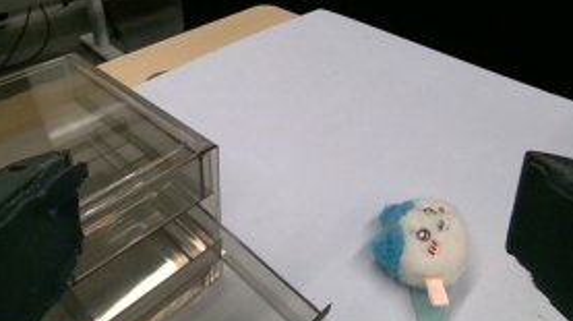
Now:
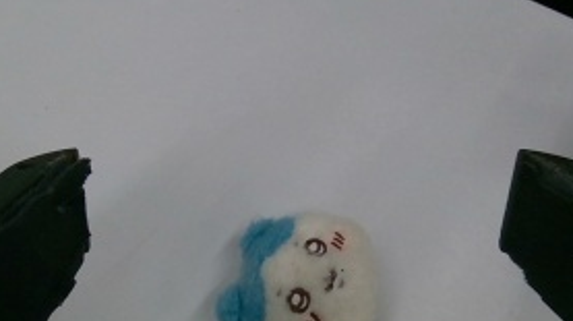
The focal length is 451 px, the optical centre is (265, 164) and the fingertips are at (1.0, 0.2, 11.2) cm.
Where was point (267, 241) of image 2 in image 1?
[399, 210]
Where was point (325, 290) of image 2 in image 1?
[438, 230]
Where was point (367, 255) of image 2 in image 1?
[460, 217]
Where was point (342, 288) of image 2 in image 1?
[448, 230]
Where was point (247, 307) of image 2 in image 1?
[393, 240]
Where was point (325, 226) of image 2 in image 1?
[433, 202]
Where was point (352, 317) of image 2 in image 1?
[456, 244]
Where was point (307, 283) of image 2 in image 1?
[427, 226]
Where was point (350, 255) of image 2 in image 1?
[450, 216]
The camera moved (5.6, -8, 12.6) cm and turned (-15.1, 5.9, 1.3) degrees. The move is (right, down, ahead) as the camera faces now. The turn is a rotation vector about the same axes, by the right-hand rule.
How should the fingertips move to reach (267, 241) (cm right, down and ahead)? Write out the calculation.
Match in image 1: (399, 210)
Lens distortion: small
With the camera's turn undone = (399, 210) rotated by (15.1, -5.9, -1.3) degrees = (350, 88)
Disparity in y = 88 − 241 = -153 px
Pixels from centre = 88 − 164 = -76 px
Depth = (focal length × move down − pixels from centre × move ahead) ÷ disparity = (451 × (-8) − (-76) × 12.6) ÷ (-153) = (-3608 − (-957.6)) ÷ (-153) = -2650.4 ÷ (-153) = 17.3 cm
Right of the camera = (x − centre x) × depth ÷ focal length = (267 − 265) × 17.3 ÷ 451 = 0.1 cm
Down from the camera = (y − centre y) × depth ÷ focal length = (241 − 164) × 17.3 ÷ 451 = 3.0 cm
From the fingertips = (right, down, depth) − fingertips = (0.1, 3.0, 17.3) − (1.0, 0.2, 11.2) = (-0.9, 2.8, 6.1) cm
Between the fingers? no
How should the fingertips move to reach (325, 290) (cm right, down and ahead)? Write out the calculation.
Match in image 1: (438, 230)
Lens distortion: small
With the camera's turn undone = (438, 230) rotated by (15.1, -5.9, -1.3) degrees = (386, 107)
Disparity in y = 107 − 290 = -183 px
Pixels from centre = 107 − 164 = -57 px
Depth = (focal length × move down − pixels from centre × move ahead) ÷ disparity = (451 × (-8) − (-57) × 12.6) ÷ (-183) = (-3608 − (-718.2)) ÷ (-183) = -2889.8 ÷ (-183) = 15.8 cm
Right of the camera = (x − centre x) × depth ÷ focal length = (325 − 265) × 15.8 ÷ 451 = 2.1 cm
Down from the camera = (y − centre y) × depth ÷ focal length = (290 − 164) × 15.8 ÷ 451 = 4.4 cm
From the fingertips = (right, down, depth) − fingertips = (2.1, 4.4, 15.8) − (1.0, 0.2, 11.2) = (1.1, 4.2, 4.6) cm
Between the fingers? no
